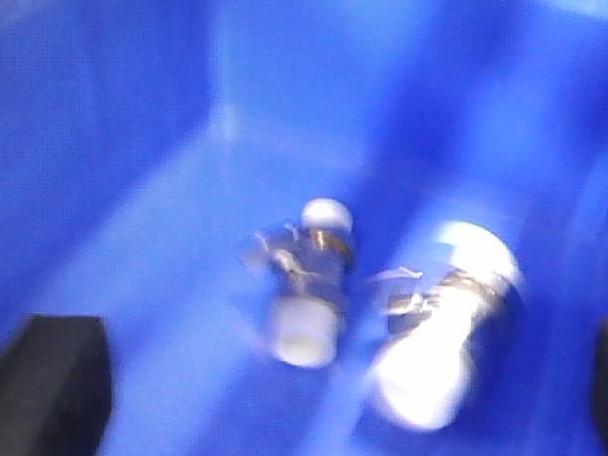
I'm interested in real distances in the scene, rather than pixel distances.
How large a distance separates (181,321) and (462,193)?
201mm

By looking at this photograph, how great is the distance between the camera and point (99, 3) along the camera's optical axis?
40.8 centimetres

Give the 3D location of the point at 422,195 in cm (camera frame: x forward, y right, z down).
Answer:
(48.2, 8.0, -2.1)

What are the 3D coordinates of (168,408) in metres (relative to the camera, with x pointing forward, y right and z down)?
(0.362, -0.065, 0.087)

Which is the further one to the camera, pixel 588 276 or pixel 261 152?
pixel 261 152

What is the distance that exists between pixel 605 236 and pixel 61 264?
0.307 metres

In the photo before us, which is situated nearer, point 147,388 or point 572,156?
point 147,388

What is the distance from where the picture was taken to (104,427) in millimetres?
115

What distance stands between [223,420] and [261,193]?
0.188 m

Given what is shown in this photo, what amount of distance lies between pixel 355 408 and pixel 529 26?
0.239 m

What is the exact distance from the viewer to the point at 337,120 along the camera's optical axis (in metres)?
0.506

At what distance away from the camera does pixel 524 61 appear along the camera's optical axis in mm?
429

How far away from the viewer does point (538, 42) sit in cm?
41.7

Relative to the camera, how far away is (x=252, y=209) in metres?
0.493

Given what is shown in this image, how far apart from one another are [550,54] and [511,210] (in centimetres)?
11.1

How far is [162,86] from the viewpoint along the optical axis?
0.432 meters

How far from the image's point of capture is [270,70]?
49.2 cm

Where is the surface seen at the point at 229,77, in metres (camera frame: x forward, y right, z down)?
(0.474, -0.049, -0.099)

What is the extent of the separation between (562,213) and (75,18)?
32.2 cm

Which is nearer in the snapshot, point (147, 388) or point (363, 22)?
point (147, 388)

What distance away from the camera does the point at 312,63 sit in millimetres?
493
